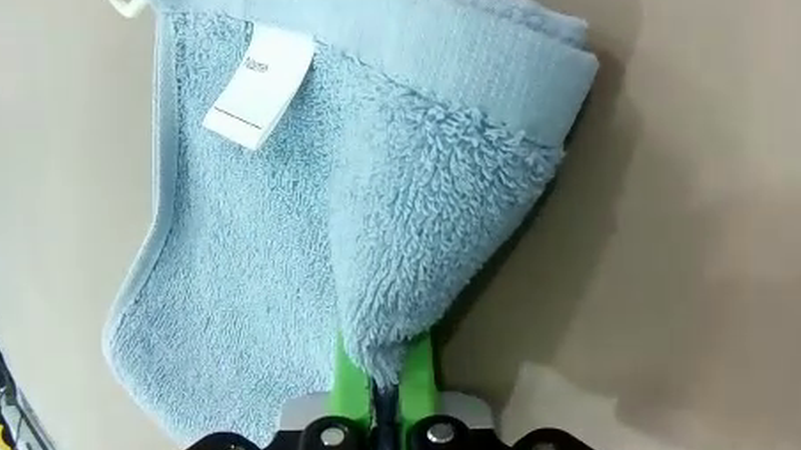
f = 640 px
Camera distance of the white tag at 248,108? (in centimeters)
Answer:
17.8 cm
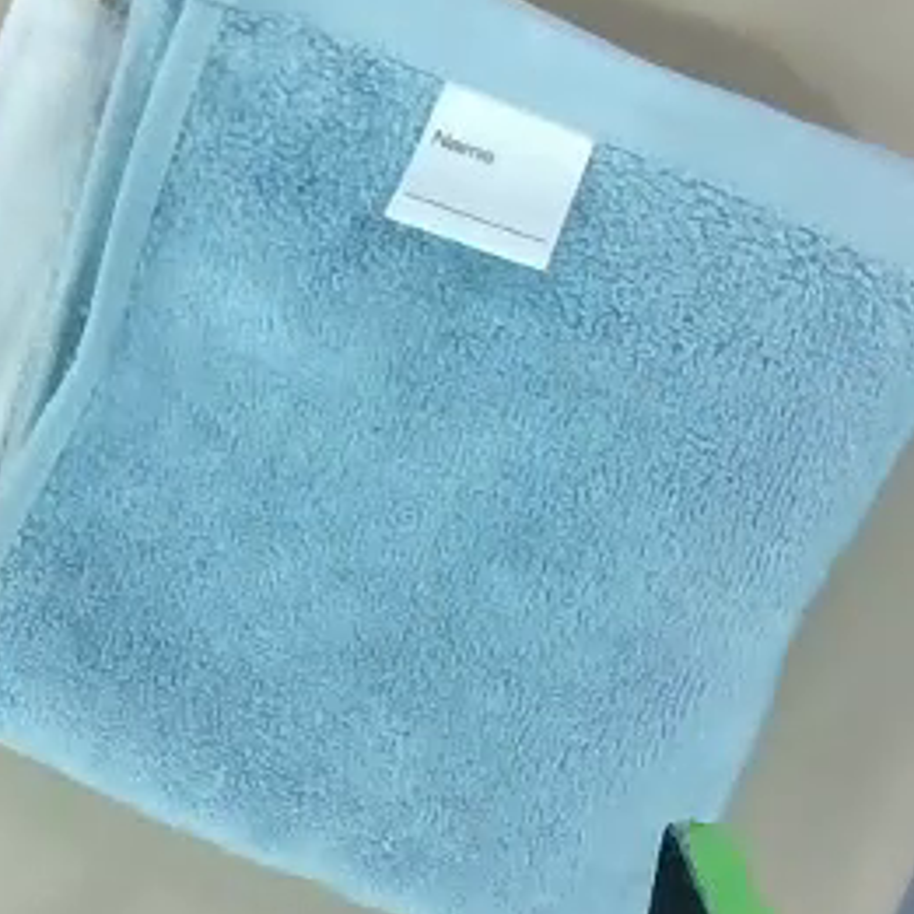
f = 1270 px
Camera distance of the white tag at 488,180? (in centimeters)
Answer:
24.1 cm
